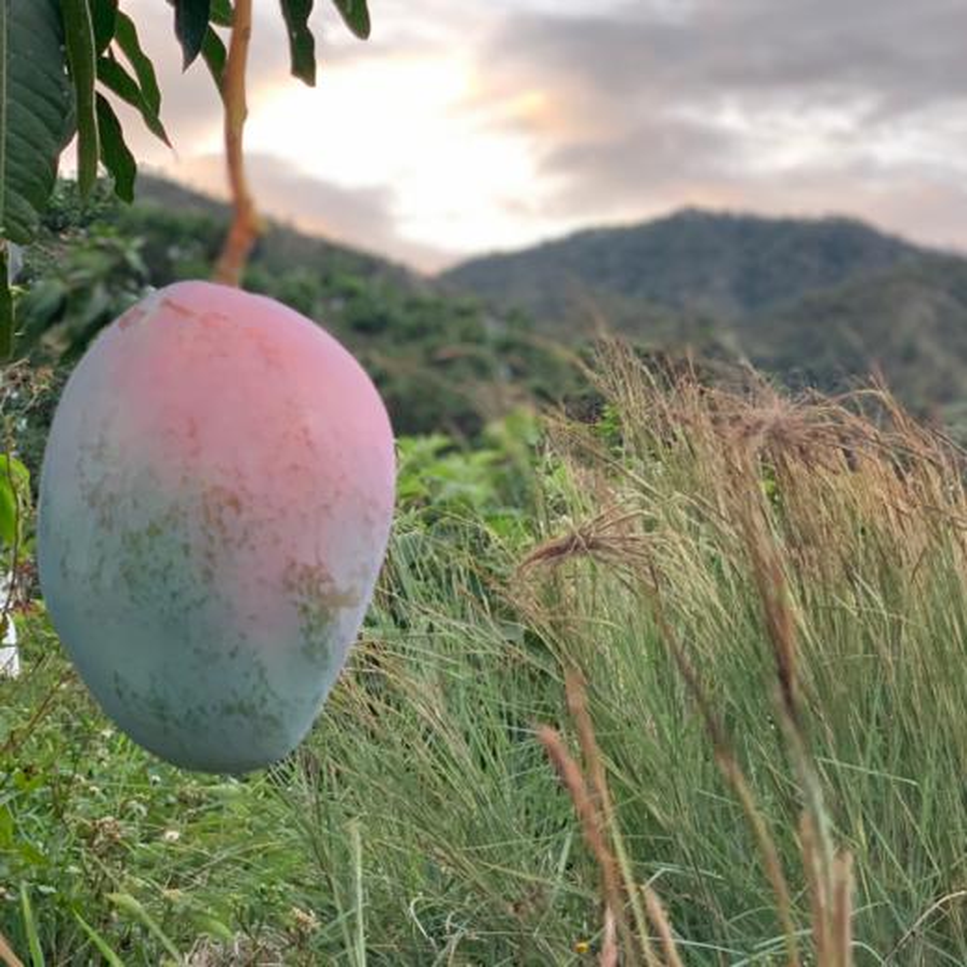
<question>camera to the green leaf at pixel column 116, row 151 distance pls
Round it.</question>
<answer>50 in</answer>
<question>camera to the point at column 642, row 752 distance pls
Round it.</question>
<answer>67 in</answer>
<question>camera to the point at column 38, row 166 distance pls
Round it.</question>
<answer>43 in</answer>
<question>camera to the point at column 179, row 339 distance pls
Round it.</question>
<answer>38 in</answer>
